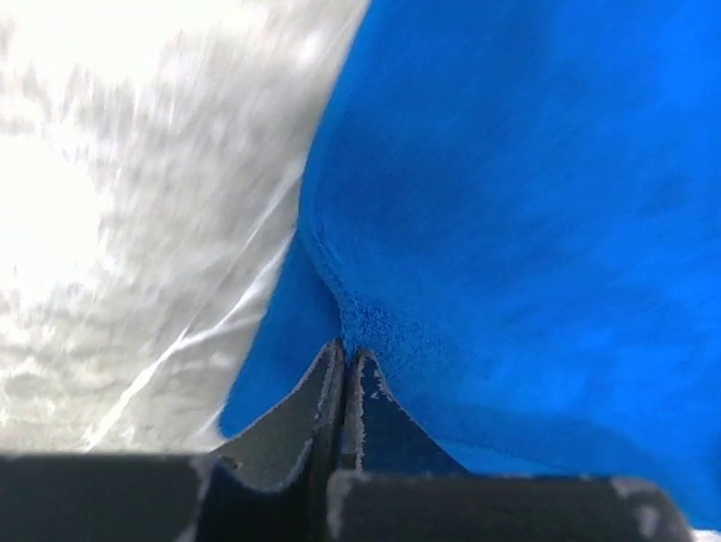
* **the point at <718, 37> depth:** 222 mm
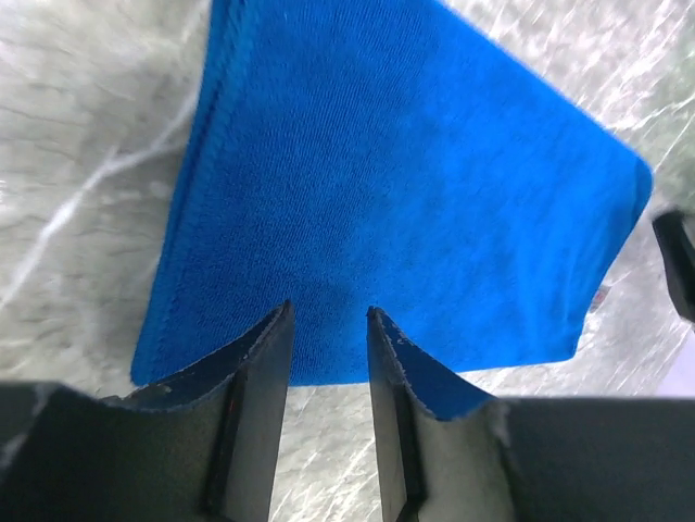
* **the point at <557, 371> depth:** 375 mm
